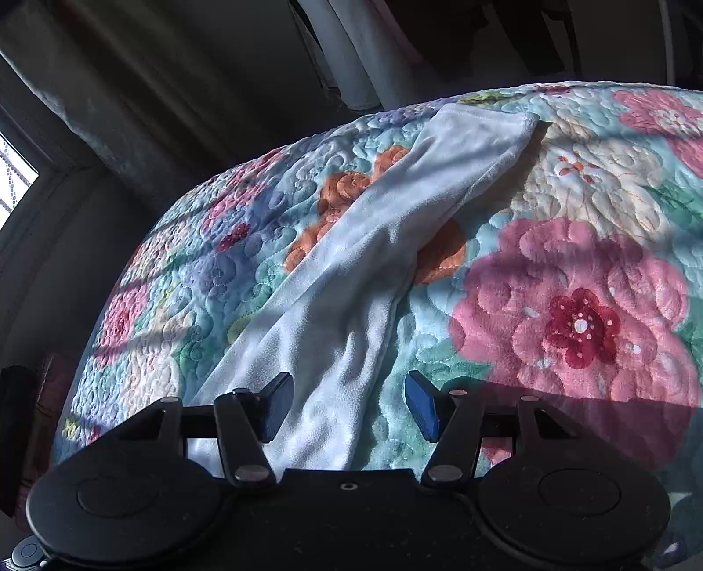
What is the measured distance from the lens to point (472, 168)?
0.232 meters

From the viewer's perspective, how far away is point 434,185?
0.819 feet

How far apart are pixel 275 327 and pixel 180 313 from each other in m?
0.176

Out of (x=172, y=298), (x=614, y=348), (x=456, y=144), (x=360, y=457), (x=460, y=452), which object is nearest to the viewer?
(x=460, y=452)

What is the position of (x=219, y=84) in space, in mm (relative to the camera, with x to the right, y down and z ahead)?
(-367, -634, 729)

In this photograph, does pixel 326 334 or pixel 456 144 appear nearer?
pixel 326 334

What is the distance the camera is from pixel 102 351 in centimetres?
42.6

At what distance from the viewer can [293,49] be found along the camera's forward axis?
0.655 m

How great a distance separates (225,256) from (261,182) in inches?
5.62

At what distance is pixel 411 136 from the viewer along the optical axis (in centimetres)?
31.3

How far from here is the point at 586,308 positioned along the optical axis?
0.146 metres

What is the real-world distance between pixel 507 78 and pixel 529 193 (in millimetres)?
483

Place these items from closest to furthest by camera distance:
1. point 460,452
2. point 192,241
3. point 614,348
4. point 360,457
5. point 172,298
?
point 460,452, point 614,348, point 360,457, point 172,298, point 192,241

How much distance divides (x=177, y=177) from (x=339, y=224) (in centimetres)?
68.0

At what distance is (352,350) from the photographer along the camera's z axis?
204 mm

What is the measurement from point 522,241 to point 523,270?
2.3 centimetres

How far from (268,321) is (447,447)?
0.214 metres

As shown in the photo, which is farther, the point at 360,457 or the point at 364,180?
the point at 364,180

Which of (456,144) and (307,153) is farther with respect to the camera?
(307,153)

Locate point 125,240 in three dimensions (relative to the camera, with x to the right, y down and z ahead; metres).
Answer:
(-0.649, -0.191, 0.782)

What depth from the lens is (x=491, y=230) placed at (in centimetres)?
20.0

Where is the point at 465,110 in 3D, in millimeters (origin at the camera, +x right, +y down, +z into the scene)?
(121, -200, 277)

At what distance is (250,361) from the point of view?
0.744 feet
